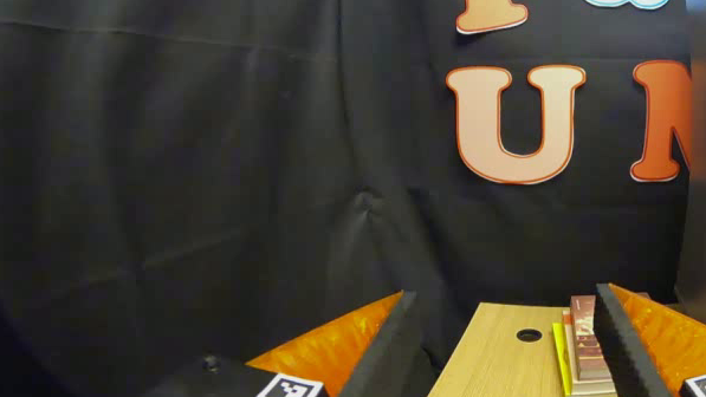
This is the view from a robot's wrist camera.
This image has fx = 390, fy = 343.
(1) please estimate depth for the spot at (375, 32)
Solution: around 94.9 cm
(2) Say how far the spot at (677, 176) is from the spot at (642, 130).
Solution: around 15.3 cm
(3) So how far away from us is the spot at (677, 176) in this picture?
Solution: around 61.3 cm
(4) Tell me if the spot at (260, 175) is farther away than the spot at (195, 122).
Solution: yes
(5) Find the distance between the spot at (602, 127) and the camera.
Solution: around 69.1 cm
